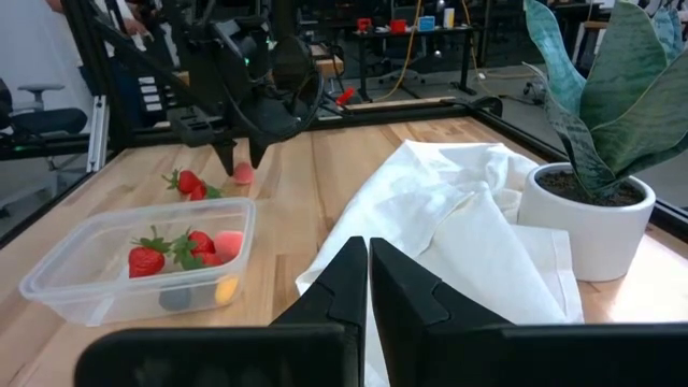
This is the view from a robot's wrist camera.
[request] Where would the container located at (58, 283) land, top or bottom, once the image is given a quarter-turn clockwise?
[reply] top
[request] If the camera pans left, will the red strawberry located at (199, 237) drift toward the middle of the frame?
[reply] yes
